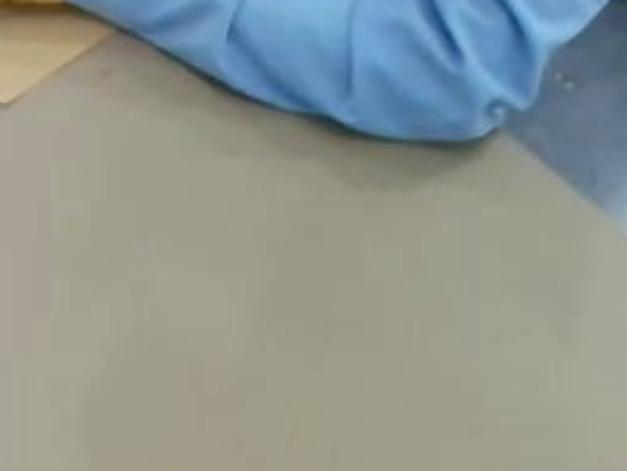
[request] From this vantage point, how far off is the notebook at (15, 47), in inches? Digits only.
[reply] 24.4
[request] Are the camera and the point at (211, 252) separated by more than 50 inches? Write 1 for yes and 0 for no.
[reply] 0
[request] Range to the point at (193, 189), in inches? Digits only.
[reply] 22.9
